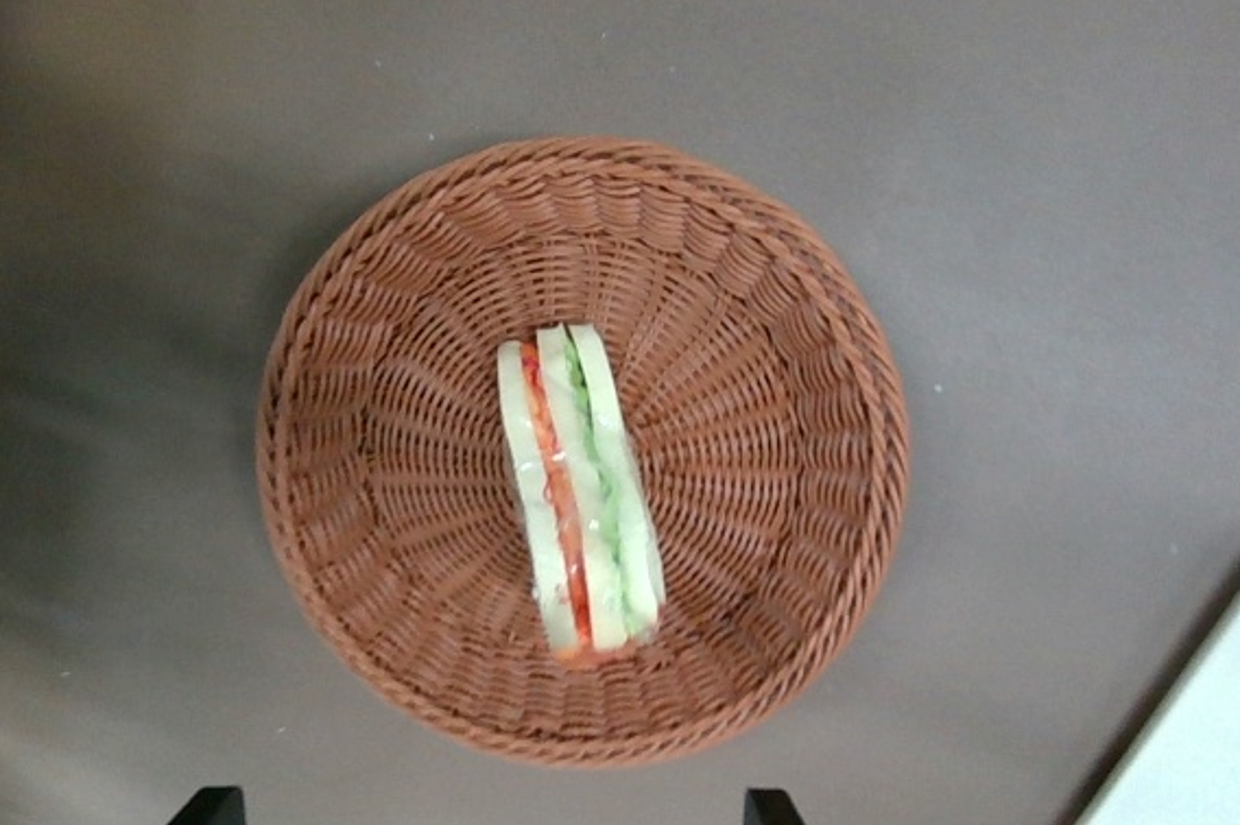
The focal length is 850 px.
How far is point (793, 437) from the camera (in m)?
0.408
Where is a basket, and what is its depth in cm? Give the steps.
Position in the image: (385, 280)
Opposite edges: (258, 451), (907, 451)
Size in pixels = 907 - 258 = 649 px
Actual size ≈ 29.1 cm
Distance from the camera = focal length × actual size / size in pixels = 850 × 29.1 / 649 = 38.1 cm
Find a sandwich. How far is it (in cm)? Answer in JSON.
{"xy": [577, 496], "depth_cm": 34.5}
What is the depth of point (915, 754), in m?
0.471
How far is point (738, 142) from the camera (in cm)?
37.6
